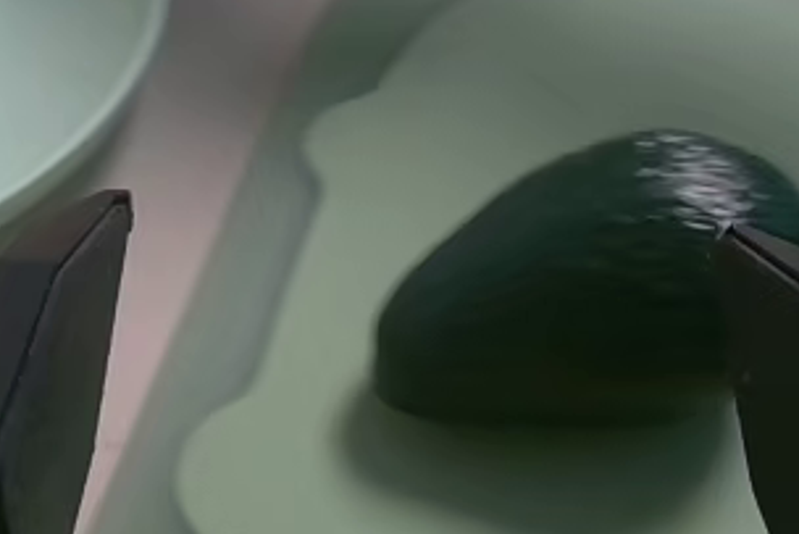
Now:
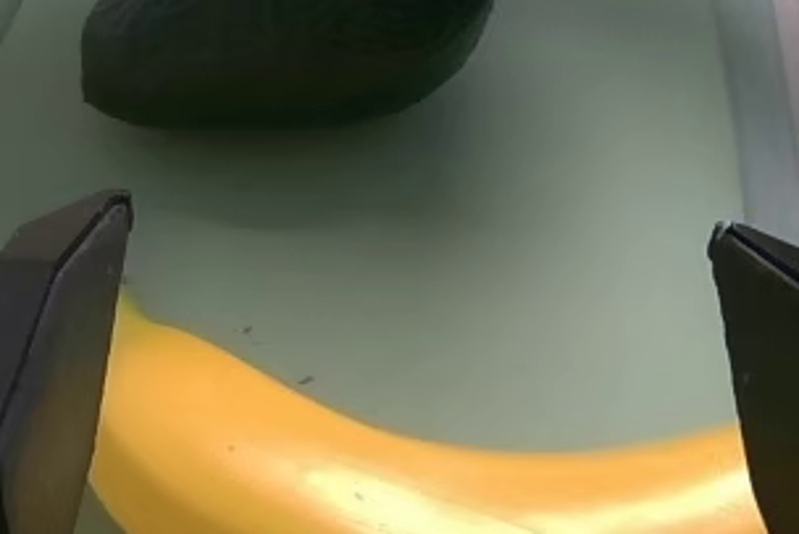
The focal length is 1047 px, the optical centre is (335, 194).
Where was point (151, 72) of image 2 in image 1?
[456, 383]
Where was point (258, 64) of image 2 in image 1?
[573, 380]
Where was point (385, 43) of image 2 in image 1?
[709, 359]
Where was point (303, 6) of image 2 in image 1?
[625, 324]
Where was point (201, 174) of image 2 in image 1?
[492, 471]
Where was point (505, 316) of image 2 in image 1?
out of view
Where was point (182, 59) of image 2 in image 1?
[492, 372]
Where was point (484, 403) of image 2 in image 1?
out of view
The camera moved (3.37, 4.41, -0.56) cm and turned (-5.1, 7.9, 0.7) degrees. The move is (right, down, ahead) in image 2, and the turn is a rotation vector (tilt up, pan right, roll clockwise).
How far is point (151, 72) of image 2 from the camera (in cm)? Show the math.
In image 1: (456, 383)
Lens distortion: small
With the camera's turn undone = (456, 383) rotated by (5.1, -7.9, -0.7) degrees = (312, 286)
Disparity in y = 286 - 72 = 214 px
Pixels from centre = 286 - 194 = 92 px
Depth = (focal length * move down - pixels from centre * move ahead) / disparity = (1047 * 4.41 - 92 * (-0.56)) / 214 = (4617.27 - (-51.52)) / 214 = 4668.79 / 214 = 21.8 cm
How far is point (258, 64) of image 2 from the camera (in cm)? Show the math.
In image 1: (573, 380)
Lens distortion: small
With the camera's turn undone = (573, 380) rotated by (5.1, -7.9, -0.7) degrees = (425, 280)
Disparity in y = 280 - 64 = 216 px
Pixels from centre = 280 - 194 = 86 px
Depth = (focal length * move down - pixels from centre * move ahead) / disparity = (1047 * 4.41 - 86 * (-0.56)) / 216 = (4617.27 - (-48.16)) / 216 = 4665.43 / 216 = 21.6 cm
